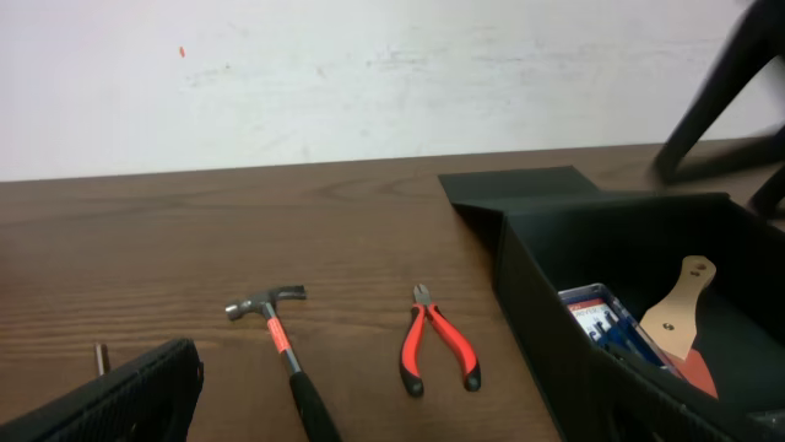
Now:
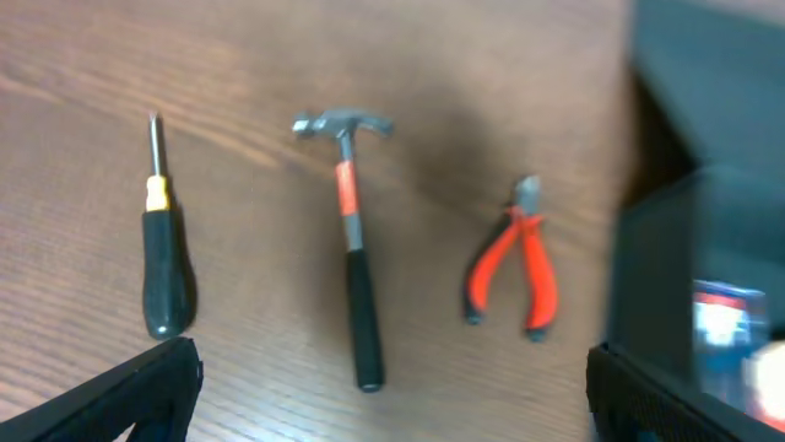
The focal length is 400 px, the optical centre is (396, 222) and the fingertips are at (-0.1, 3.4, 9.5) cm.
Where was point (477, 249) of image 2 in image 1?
[402, 340]
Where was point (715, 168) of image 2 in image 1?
[509, 213]
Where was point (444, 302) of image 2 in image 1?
[389, 394]
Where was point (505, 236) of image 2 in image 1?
[417, 321]
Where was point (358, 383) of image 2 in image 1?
out of view
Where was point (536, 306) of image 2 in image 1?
[463, 358]
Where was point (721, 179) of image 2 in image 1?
[517, 218]
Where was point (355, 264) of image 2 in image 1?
[298, 383]
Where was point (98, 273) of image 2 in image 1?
out of view
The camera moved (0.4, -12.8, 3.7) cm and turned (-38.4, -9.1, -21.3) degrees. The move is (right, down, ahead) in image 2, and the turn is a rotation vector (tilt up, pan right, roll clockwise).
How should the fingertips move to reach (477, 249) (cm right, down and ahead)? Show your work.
Same point in image 1: (402, 340)
Lens distortion: small
Without the rotation = (402, 340) rotated by (38.4, 9.1, 21.3) degrees = (476, 73)
Disparity in y = 73 − 249 = -176 px
Pixels from centre = 73 − 222 = -149 px
Depth = (focal length × move down − pixels from centre × move ahead) / disparity = (400 × (-12.8) − (-149) × 3.7) / (-176) = (-5120 − (-551.3)) / (-176) = -4568.7 / (-176) = 26.0 cm
Right of the camera = (x − centre x) × depth / focal length = (477 − 396) × 26.0 / 400 = 5.3 cm
Down from the camera = (y − centre y) × depth / focal length = (249 − 222) × 26.0 / 400 = 1.8 cm
From the fingertips = (right, down, depth) − fingertips = (5.3, 1.8, 26.0) − (-0.1, 3.4, 9.5) = (5.4, -1.6, 16.5) cm
Between the fingers? no
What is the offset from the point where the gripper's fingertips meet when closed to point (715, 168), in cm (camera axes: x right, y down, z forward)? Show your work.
Same point in image 1: (509, 213)
Lens distortion: small
Without the rotation = (509, 213) rotated by (38.4, 9.1, 21.3) degrees = (677, -34)
Disparity in y = -34 − 168 = -202 px
Pixels from centre = -34 − 222 = -256 px
Depth = (focal length × move down − pixels from centre × move ahead) / disparity = (400 × (-12.8) − (-256) × 3.7) / (-202) = (-5120 − (-947.2)) / (-202) = -4172.8 / (-202) = 20.7 cm
Right of the camera ≈ 16.8 cm
Down from the camera ≈ -2.8 cm
From the fingertips = (right, down, depth) − fingertips = (16.8, -2.8, 20.7) − (-0.1, 3.4, 9.5) = (16.9, -6.2, 11.2) cm
Between the fingers? no
